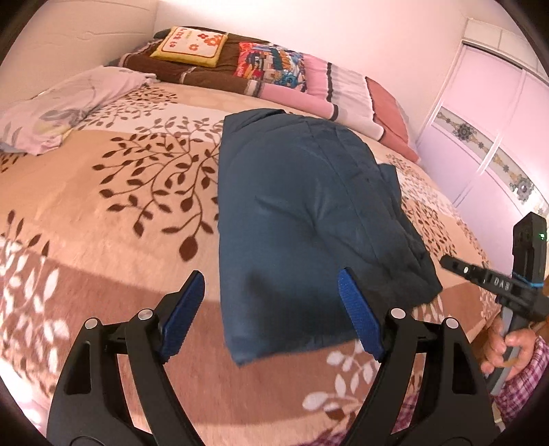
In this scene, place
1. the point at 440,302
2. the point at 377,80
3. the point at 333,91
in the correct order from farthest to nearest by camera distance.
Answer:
the point at 377,80 → the point at 333,91 → the point at 440,302

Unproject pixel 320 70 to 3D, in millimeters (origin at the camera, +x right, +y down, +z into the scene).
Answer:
(316, -941, 1055)

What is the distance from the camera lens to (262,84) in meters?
0.816

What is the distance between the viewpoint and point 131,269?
0.604 feet

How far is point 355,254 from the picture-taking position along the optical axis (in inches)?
6.35

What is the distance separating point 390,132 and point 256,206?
131.5 centimetres

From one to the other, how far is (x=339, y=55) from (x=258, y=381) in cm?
176.6

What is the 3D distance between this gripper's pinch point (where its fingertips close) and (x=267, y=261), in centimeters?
2.1

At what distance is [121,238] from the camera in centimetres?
20.0

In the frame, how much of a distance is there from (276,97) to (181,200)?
79.5cm

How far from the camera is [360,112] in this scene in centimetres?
104.3

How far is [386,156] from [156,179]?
0.982m

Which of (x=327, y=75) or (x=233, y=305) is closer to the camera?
(x=233, y=305)

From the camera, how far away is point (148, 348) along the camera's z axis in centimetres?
4.9

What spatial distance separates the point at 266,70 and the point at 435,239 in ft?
3.320

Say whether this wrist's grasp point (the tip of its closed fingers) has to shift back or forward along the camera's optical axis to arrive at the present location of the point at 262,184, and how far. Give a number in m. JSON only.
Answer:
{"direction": "forward", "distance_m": 0.057}

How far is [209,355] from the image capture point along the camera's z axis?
0.162m

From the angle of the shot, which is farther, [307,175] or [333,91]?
[333,91]

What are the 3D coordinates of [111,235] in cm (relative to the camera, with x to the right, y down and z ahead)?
(-19.1, 2.0, 19.7)

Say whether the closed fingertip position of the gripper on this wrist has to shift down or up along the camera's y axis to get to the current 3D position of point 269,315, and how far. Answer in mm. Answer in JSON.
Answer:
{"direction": "down", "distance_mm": 32}

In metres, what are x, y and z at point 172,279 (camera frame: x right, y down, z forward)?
(-0.104, 0.063, 0.198)

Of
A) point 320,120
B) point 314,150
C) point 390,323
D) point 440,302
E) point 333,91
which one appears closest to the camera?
point 390,323

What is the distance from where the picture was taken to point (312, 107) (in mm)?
899

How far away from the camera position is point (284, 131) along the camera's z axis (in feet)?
0.792

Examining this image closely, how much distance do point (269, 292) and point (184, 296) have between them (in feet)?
0.226

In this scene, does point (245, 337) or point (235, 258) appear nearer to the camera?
point (245, 337)

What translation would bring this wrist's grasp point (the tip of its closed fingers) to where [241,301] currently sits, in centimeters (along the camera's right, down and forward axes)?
(-2.1, 2.4, 1.1)
